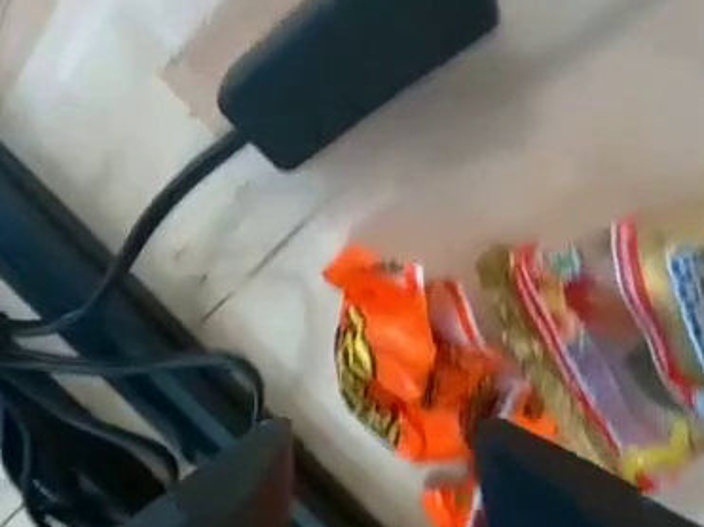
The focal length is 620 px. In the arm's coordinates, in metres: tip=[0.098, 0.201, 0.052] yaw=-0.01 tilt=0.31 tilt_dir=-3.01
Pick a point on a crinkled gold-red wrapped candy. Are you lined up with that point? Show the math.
Crinkled gold-red wrapped candy: at (646, 336)
Spot straight below the gripper: (434, 357)
Error right in the picture: about 0.047 m
Error up in the picture: about 0.005 m
Picture right, in the arm's axes = (cos(yaw), sin(yaw)) = (cos(-0.01), sin(-0.01)) = (1.000, -0.010)
Picture up, in the arm's axes = (-sin(yaw), cos(yaw)) = (0.010, 1.000)
Move = error right * picture right + error up * picture up = 0.047 * (1.000, -0.010) + 0.005 * (0.010, 1.000) = (0.047, 0.005) m
Target = tip + move = (0.098, 0.201) + (0.047, 0.005) = (0.145, 0.206) m
Distance to move = sqrt(0.047^2 + 0.005^2) = 0.047 m
Lined up (within 0.02 m)? 0.047 >= 0.02, so no
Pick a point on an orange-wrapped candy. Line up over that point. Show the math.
Orange-wrapped candy: at (395, 359)
Spot straight below the gripper: (434, 357)
Error right in the picture: about -0.009 m
Error up in the picture: about -0.001 m
Picture right, in the arm's axes = (cos(yaw), sin(yaw)) = (cos(-0.01), sin(-0.01)) = (1.000, -0.010)
Picture up, in the arm's axes = (-sin(yaw), cos(yaw)) = (0.010, 1.000)
Move = error right * picture right + error up * picture up = -0.009 * (1.000, -0.010) + (-0.001) * (0.010, 1.000) = (-0.009, -0.001) m
Target = tip + move = (0.098, 0.201) + (-0.009, -0.001) = (0.089, 0.200) m
Distance to move = sqrt((-0.009)^2 + (-0.001)^2) = 0.009 m
Already lined up (within 0.02 m)? 0.009 < 0.02, so yes
